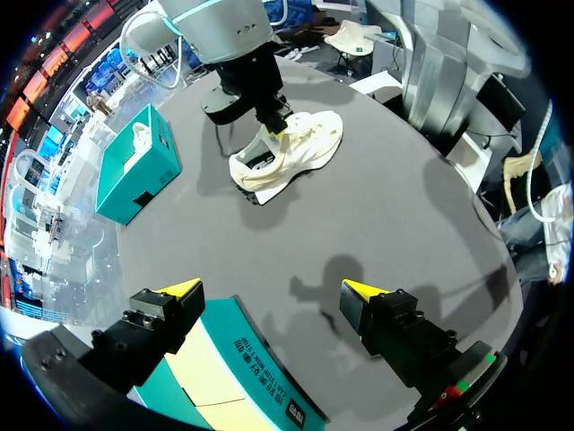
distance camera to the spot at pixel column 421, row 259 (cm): 29.5
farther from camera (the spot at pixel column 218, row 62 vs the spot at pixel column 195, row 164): spot at pixel column 195, row 164
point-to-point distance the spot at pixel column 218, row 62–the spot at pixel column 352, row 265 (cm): 38.1
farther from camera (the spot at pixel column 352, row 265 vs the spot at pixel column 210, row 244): spot at pixel column 210, row 244
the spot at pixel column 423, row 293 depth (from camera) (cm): 27.1
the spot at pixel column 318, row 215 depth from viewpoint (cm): 37.6
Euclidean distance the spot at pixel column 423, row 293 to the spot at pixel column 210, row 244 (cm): 46.9
